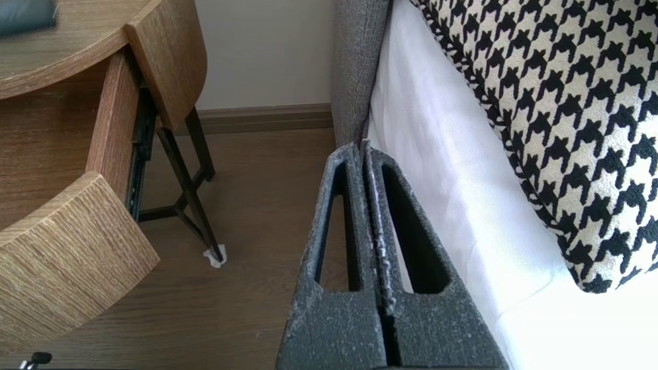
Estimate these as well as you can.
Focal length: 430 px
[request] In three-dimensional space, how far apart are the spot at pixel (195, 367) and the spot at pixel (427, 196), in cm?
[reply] 71.5 cm
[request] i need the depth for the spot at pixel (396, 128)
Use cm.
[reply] 48.7 cm
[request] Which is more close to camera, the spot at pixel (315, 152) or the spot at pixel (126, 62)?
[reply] the spot at pixel (126, 62)
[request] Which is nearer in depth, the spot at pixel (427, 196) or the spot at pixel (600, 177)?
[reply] the spot at pixel (600, 177)
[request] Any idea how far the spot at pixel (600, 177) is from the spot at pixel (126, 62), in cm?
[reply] 43.5 cm
